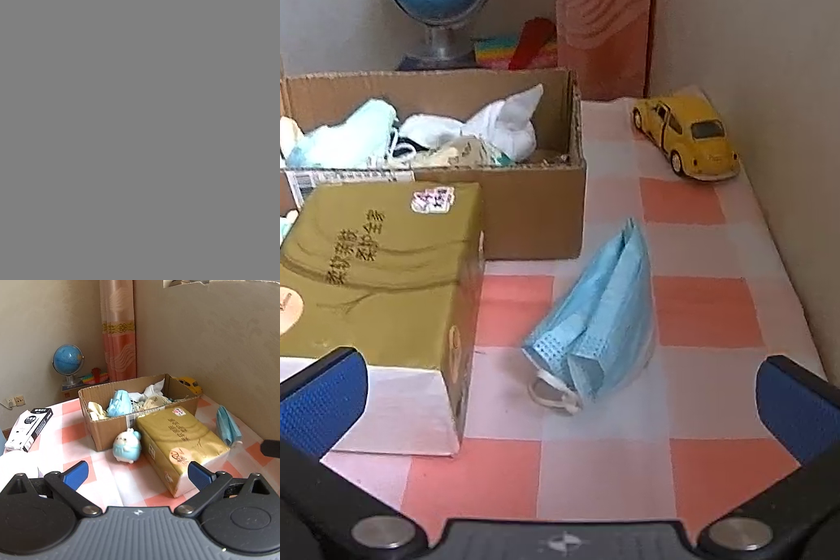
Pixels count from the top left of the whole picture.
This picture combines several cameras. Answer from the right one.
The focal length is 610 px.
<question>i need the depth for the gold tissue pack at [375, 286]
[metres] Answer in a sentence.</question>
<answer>The range from the camera to the gold tissue pack at [375, 286] is 0.243m.</answer>
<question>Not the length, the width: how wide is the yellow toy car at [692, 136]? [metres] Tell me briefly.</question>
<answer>In reality, the yellow toy car at [692, 136] is 0.052m wide.</answer>
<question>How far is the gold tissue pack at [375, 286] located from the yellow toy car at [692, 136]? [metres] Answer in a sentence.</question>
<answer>The vector from the gold tissue pack at [375, 286] to the yellow toy car at [692, 136] has a length of 0.267m.</answer>
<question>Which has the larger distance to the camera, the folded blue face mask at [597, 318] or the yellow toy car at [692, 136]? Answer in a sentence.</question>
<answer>Of the folded blue face mask at [597, 318] and the yellow toy car at [692, 136], the one with the larger depth is the yellow toy car.</answer>
